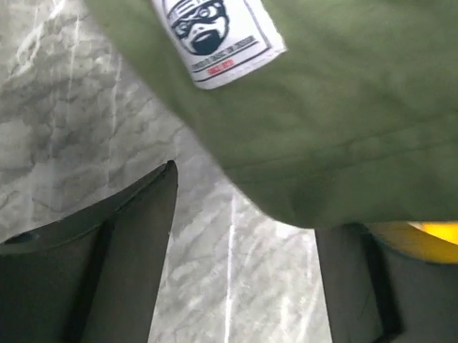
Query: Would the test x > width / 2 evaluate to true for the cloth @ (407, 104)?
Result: yes
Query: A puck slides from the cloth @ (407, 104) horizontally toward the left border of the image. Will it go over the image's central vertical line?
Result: yes
